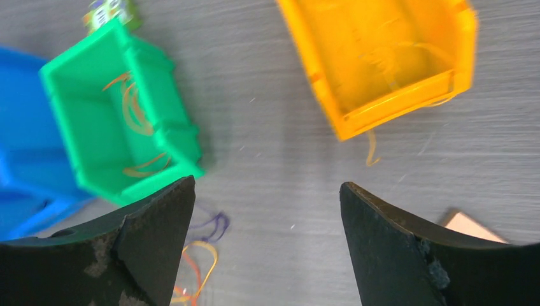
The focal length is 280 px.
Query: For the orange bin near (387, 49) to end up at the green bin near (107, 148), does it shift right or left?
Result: left
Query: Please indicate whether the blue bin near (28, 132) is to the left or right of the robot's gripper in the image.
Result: left
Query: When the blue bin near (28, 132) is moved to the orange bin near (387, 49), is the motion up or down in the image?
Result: up
